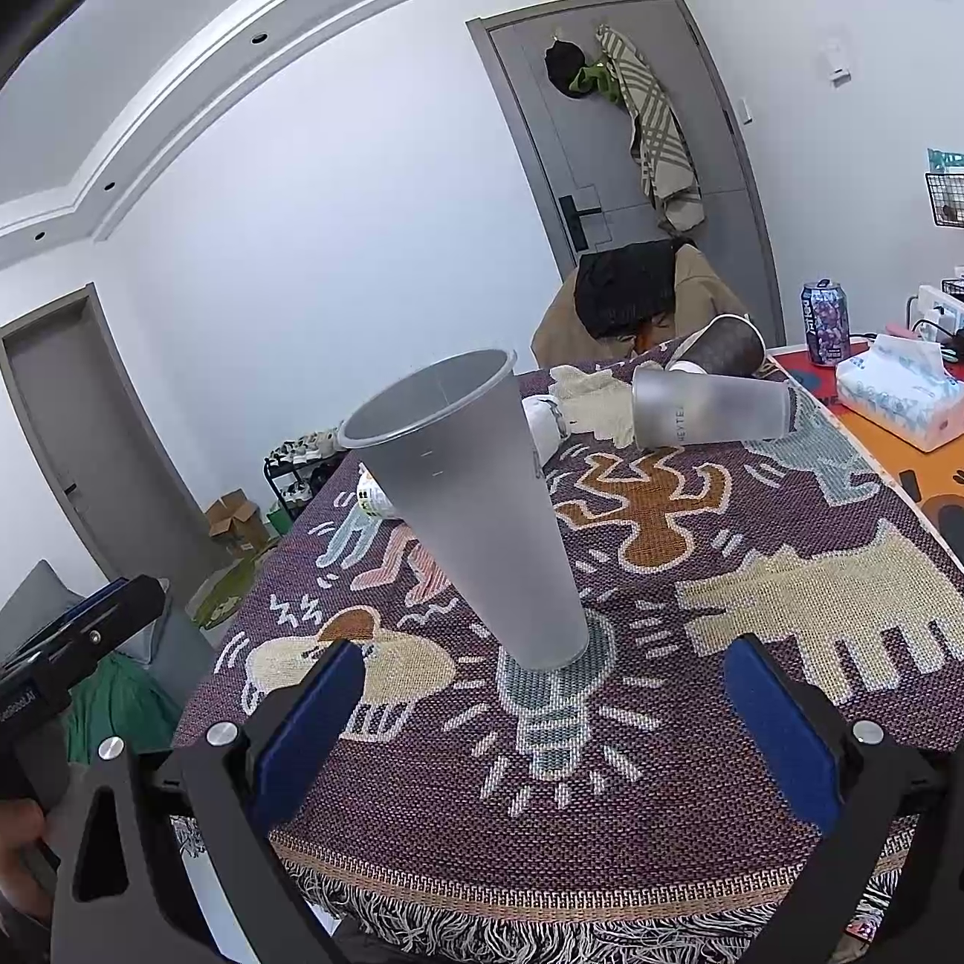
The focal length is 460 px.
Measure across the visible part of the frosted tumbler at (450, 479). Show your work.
True size ≈ 14.8 cm
Opposite edges: (421, 370), (490, 630)
Size in the image = sqrt((490 - 421)^2 + (630 - 370)^2) = 269 px
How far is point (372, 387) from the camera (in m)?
1.986
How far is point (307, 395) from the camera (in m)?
2.014
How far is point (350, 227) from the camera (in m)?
1.566
